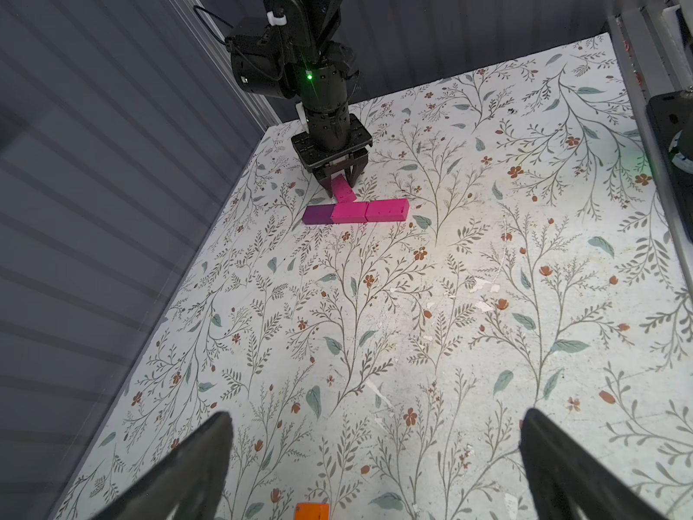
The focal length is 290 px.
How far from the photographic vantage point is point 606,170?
1.014 ft

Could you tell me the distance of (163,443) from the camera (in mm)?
406

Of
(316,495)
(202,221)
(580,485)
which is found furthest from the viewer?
(202,221)

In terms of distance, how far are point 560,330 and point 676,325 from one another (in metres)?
0.085

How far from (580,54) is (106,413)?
91.2cm

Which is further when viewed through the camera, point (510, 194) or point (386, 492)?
point (510, 194)

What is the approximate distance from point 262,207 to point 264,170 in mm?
114

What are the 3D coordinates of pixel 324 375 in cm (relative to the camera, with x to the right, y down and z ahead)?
(-2.4, 12.7, 34.7)

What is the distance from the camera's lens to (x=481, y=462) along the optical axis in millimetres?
239

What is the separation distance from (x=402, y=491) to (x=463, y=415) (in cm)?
8.2

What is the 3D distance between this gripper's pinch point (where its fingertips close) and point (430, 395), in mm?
216

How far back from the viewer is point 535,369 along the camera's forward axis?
25.1cm

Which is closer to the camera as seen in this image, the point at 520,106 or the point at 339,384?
the point at 339,384

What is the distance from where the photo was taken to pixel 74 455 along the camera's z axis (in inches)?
18.86

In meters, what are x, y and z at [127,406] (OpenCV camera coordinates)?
(-0.325, 0.206, 0.473)

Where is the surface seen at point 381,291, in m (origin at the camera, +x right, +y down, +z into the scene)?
(0.046, 0.038, 0.368)

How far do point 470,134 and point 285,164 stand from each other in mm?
375

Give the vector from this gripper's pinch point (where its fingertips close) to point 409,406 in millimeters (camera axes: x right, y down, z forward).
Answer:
(54, 87, 192)

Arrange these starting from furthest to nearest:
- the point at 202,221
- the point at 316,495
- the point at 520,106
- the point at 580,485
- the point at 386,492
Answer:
the point at 202,221 > the point at 520,106 > the point at 316,495 > the point at 386,492 > the point at 580,485

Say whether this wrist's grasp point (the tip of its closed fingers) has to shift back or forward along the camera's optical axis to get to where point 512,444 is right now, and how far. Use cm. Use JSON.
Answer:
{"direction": "forward", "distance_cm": 13.9}

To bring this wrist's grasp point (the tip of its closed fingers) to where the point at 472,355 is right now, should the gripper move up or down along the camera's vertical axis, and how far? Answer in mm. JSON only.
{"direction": "down", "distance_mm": 39}

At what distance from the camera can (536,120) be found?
38.9 centimetres

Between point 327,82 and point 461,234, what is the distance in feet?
0.743

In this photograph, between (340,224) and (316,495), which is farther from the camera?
(340,224)

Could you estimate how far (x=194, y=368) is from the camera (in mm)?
450

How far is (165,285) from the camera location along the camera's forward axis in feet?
1.929

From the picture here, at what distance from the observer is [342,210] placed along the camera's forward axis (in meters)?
0.456
